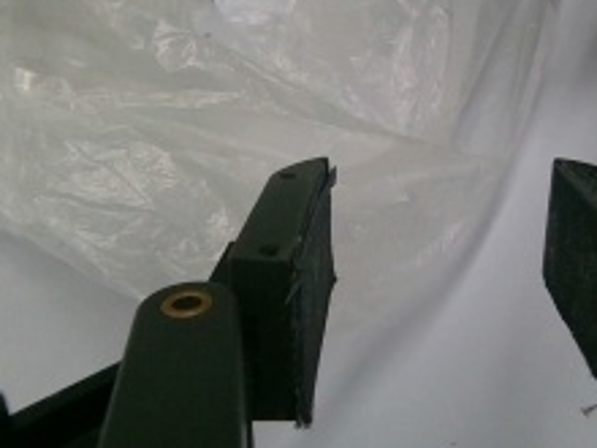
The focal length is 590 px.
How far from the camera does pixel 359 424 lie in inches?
6.81

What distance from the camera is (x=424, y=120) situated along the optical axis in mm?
225

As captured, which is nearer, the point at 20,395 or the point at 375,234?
the point at 20,395

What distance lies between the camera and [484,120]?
0.750 feet

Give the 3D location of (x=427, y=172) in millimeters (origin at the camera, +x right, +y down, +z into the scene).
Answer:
(48, -19, 215)

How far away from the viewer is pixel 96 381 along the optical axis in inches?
3.01

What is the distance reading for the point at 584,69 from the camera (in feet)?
0.813

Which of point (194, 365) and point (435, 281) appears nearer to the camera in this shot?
point (194, 365)

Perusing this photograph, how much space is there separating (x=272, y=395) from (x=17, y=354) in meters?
0.117

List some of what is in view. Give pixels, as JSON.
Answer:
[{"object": "film", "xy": [147, 107]}]

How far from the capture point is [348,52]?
235 mm

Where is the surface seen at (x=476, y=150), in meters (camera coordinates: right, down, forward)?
(0.069, -0.029, 0.222)

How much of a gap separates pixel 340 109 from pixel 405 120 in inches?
1.01

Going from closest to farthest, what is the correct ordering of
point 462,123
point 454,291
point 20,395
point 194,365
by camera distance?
point 194,365 < point 20,395 < point 454,291 < point 462,123

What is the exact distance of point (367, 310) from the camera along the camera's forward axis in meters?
0.188

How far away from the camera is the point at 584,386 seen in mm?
184

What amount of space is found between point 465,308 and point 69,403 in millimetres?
145
